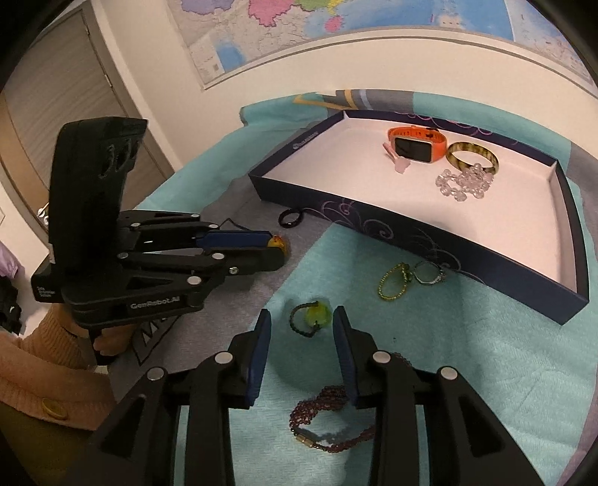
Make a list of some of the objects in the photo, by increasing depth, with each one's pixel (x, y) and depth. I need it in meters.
1. brown beaded bracelet: [334, 398], 0.103 m
2. black hair tie with green ball: [318, 315], 0.131 m
3. gold patterned bangle: [460, 165], 0.170 m
4. orange smartwatch: [425, 145], 0.181 m
5. pink hair clip: [401, 163], 0.201 m

